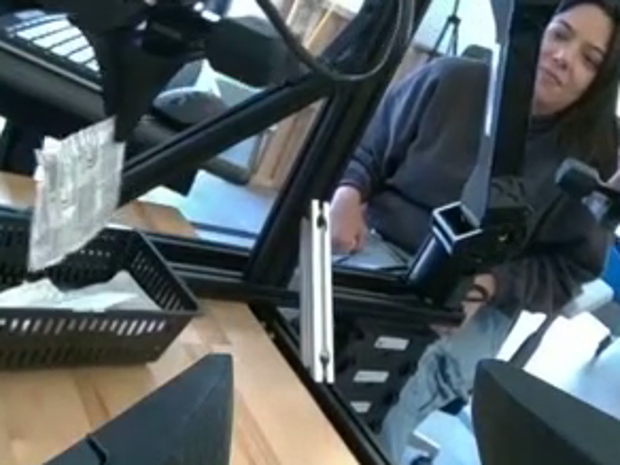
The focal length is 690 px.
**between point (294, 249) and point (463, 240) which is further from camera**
point (463, 240)

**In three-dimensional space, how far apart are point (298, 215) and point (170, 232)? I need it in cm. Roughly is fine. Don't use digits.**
fourteen centimetres

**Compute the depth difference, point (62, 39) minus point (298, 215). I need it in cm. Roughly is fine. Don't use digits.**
eighteen centimetres

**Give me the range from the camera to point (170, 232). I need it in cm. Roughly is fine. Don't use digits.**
sixty-seven centimetres

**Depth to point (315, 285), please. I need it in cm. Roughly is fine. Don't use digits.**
fifty-eight centimetres

